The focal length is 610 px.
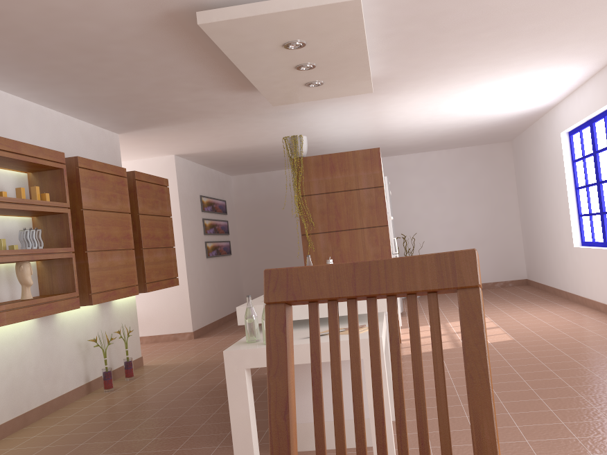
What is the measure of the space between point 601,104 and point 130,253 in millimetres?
4846

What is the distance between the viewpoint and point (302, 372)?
129 inches

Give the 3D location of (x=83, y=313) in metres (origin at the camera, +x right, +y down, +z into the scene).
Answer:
(-1.96, 0.76, 5.50)

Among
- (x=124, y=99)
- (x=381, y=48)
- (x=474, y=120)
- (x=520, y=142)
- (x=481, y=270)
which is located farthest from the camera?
(x=481, y=270)

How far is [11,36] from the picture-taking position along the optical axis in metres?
3.65

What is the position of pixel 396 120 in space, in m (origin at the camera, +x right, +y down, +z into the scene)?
(1.15, -1.32, 7.57)

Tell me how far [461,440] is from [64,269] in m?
3.16

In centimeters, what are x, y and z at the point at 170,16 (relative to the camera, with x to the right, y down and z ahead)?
(-77, -123, 360)

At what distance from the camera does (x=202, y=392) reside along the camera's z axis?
16.3 feet

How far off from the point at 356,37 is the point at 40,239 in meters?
2.66

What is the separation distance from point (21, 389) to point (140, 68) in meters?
2.49

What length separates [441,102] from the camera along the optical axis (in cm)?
679

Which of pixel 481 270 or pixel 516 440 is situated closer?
pixel 516 440

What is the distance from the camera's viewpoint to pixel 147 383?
5.59m

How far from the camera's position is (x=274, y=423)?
93cm

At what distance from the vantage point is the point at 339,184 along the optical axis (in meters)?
6.29

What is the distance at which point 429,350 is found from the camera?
5.64 metres

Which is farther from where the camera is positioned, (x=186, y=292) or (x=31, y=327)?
(x=186, y=292)

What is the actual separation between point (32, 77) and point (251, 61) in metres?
1.62

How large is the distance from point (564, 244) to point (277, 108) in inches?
171

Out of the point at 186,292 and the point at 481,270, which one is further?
the point at 481,270

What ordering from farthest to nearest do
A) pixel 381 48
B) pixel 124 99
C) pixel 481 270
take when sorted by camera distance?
pixel 481 270 → pixel 124 99 → pixel 381 48

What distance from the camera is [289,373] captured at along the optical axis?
94 centimetres
